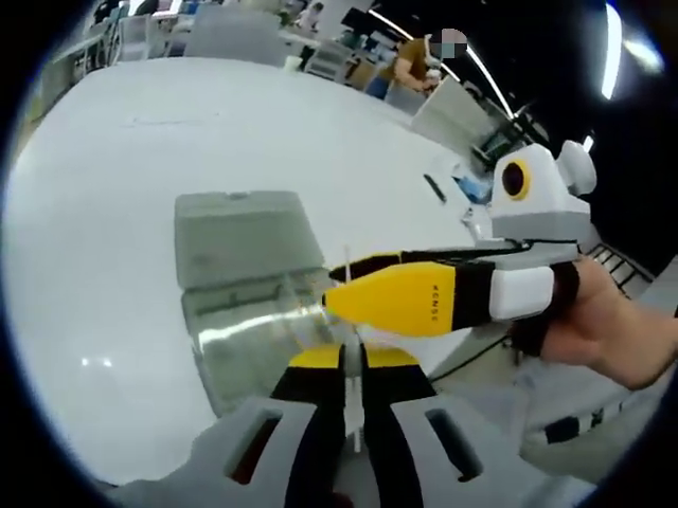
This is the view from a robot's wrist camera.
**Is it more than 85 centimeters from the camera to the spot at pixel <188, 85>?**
No.

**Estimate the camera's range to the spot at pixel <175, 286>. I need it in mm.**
189 millimeters.

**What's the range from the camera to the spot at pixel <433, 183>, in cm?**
67.9 centimeters, roughly.

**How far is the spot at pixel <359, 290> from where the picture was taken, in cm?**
Roughly 8.1 centimeters.

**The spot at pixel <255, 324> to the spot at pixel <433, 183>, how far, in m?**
roughly 0.661 meters

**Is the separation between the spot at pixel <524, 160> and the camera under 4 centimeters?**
No.

